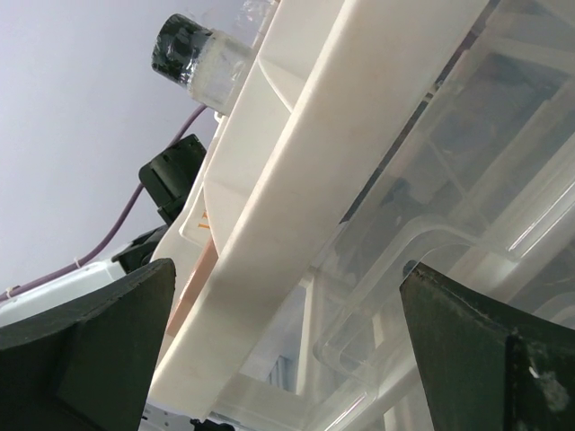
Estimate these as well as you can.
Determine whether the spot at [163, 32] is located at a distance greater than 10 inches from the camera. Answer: Nope.
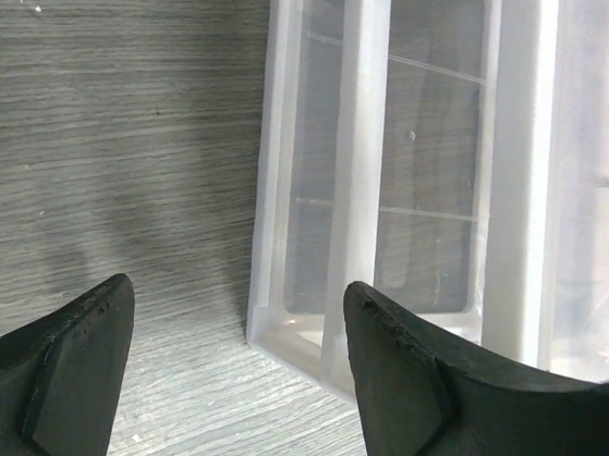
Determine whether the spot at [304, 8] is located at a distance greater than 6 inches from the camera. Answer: Yep.
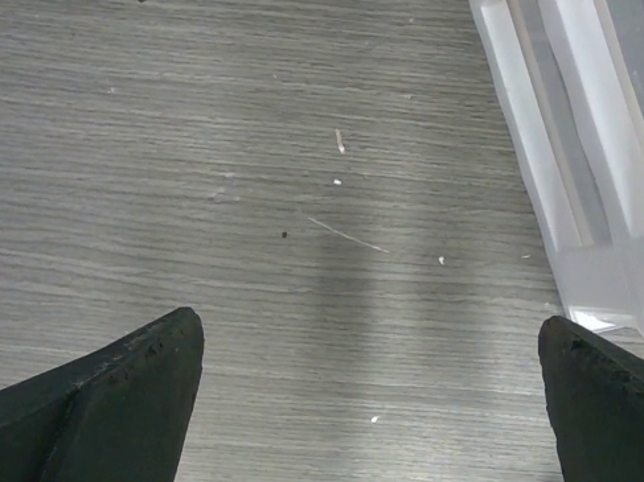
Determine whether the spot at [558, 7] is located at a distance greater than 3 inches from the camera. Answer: Yep.
